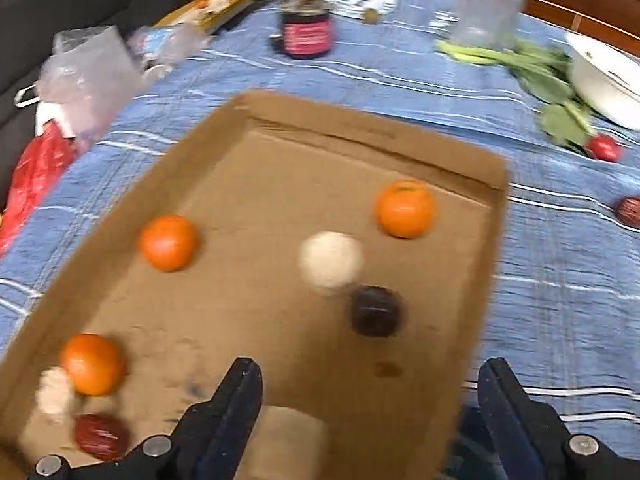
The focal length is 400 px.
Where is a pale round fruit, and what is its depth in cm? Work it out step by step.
Pixel: (331, 259)
Opposite edges: (301, 277), (361, 243)
Apparent size = √((361 − 301)² + (277 − 243)²) = 69 px
Actual size ≈ 3.5 cm
Distance = focal length × actual size ÷ apparent size = 400 × 3.5 ÷ 69 = 20.3 cm
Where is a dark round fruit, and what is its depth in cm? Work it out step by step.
Pixel: (376, 310)
Opposite edges: (350, 311), (403, 311)
Apparent size = 403 − 350 = 53 px
Actual size ≈ 2.6 cm
Distance = focal length × actual size ÷ apparent size = 400 × 2.6 ÷ 53 = 19.6 cm
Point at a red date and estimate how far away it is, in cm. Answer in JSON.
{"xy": [101, 436], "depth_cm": 14.2}
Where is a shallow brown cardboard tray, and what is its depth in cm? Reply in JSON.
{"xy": [442, 341], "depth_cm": 20.4}
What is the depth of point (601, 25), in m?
0.726
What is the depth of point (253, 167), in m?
0.274
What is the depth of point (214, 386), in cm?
17.9
